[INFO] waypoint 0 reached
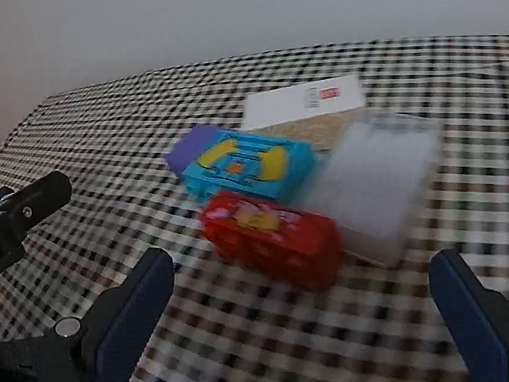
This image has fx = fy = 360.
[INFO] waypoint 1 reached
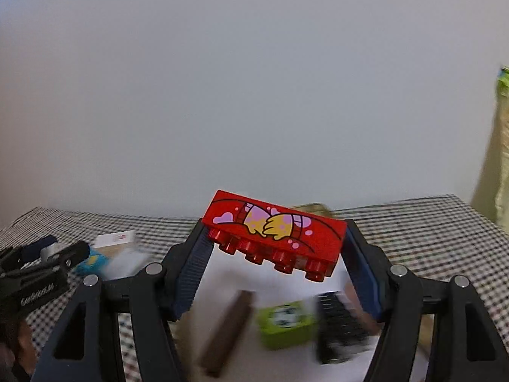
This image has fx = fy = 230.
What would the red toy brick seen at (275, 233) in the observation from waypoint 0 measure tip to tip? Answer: Roughly 0.073m.
